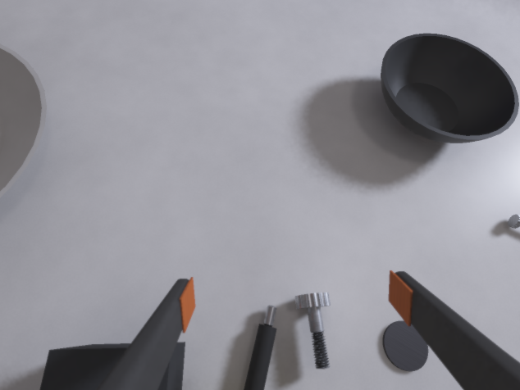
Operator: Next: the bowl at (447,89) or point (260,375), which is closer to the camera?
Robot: point (260,375)
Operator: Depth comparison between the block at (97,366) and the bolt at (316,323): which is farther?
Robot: bolt
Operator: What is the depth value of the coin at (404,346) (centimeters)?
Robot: 16.9
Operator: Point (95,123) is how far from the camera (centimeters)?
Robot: 21.6
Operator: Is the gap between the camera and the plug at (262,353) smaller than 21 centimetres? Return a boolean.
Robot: true
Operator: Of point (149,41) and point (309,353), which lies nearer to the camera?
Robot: point (309,353)
